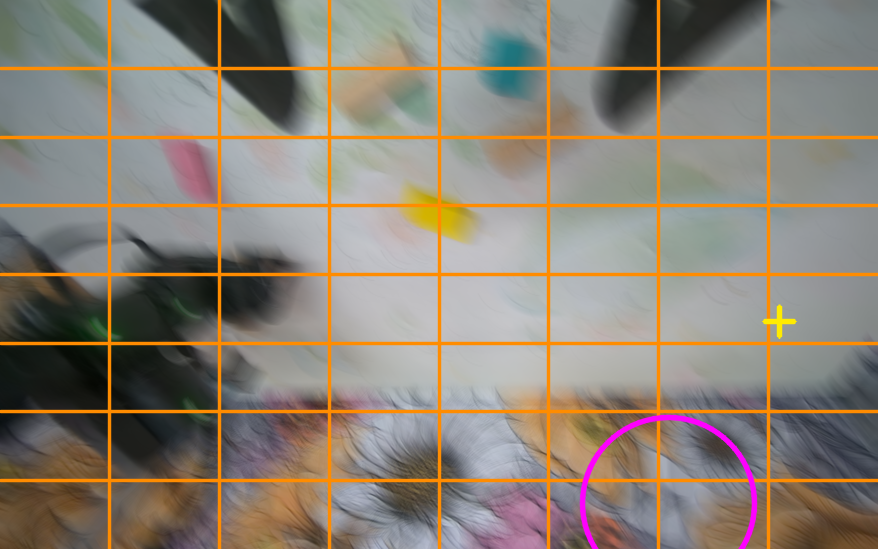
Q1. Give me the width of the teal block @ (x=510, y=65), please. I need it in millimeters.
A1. 30

